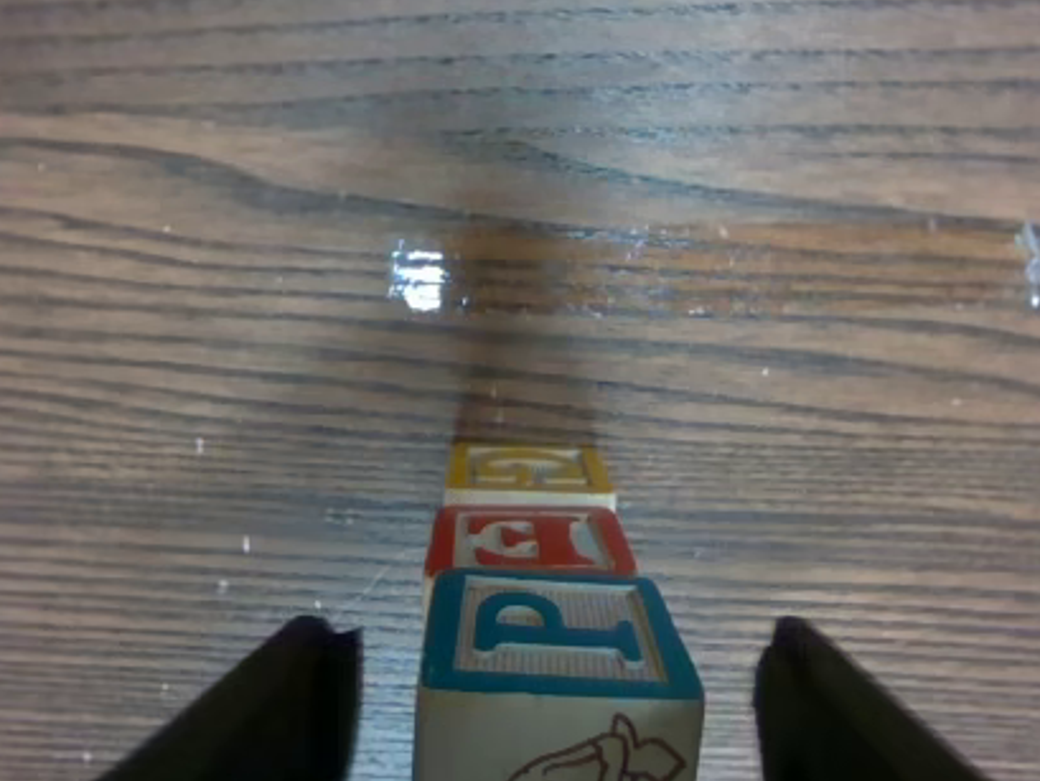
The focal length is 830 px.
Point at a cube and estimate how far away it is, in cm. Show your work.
Position in the image: (558, 723)
Opposite edges: (419, 698), (704, 709)
Size in the image = sqrt((704 - 419)^2 + (709 - 698)^2) = 285 px
True size ≈ 2.9 cm
Distance = focal length * true size / size in the image = 830 * 2.9 / 285 = 8.4 cm
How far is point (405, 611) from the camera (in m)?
0.176
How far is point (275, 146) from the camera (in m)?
0.158
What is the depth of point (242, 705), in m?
0.069
